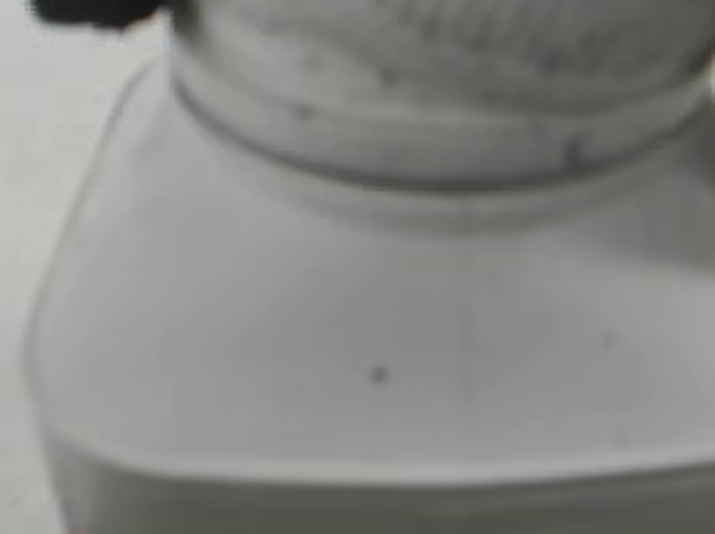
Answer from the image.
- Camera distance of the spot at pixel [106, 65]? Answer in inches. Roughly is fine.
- Its depth is about 12 in.
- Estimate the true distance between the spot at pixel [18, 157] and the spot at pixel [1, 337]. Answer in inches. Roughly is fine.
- My estimate is 3 in.
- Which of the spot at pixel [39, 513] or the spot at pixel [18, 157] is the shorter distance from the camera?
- Pretty sure it's the spot at pixel [39, 513].
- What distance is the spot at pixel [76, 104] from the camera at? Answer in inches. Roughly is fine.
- Approximately 11 in.
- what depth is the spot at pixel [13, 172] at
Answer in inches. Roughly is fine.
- Looks like 10 in.
